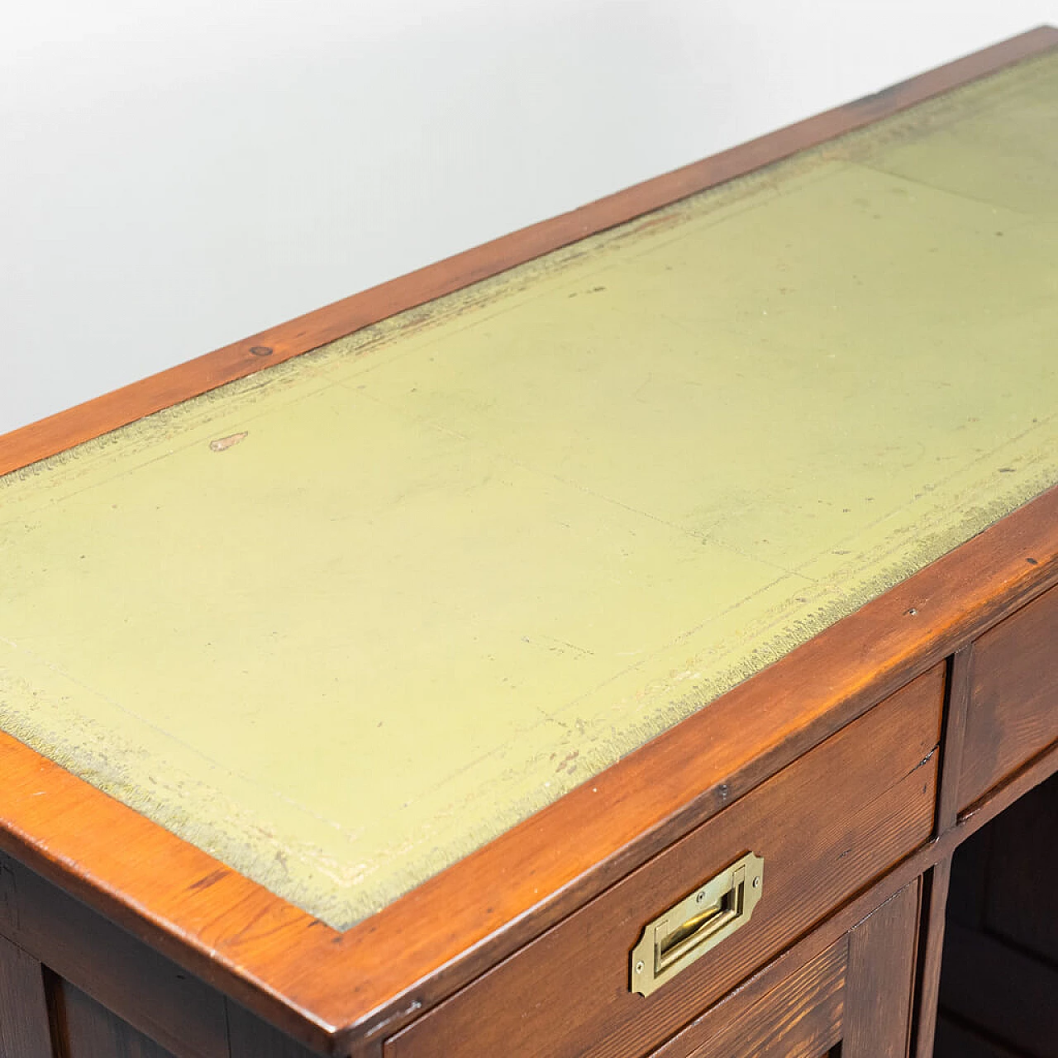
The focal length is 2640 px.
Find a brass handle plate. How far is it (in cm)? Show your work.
Location: (696, 924)
Opposite edges: (631, 984), (763, 864)
Size in the image = √((763 - 631)² + (984 - 864)²) = 178 px
True size ≈ 8.3 cm
Depth = focal length · true size / size in the image = 2640 · 8.3 / 178 = 123.1 cm
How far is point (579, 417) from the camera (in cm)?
147.8
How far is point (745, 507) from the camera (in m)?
1.37
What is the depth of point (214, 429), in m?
1.47
